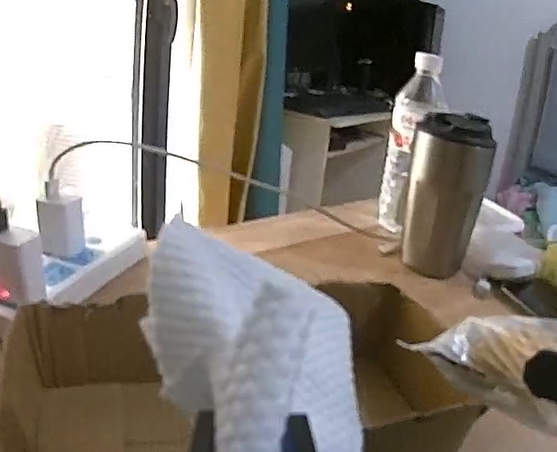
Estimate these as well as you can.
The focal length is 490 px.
folded white textured cloth pixel: (252,351)
distance from the open cardboard box at (84,423) to pixel (93,191): 146.9 centimetres
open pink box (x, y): Open pink box not found
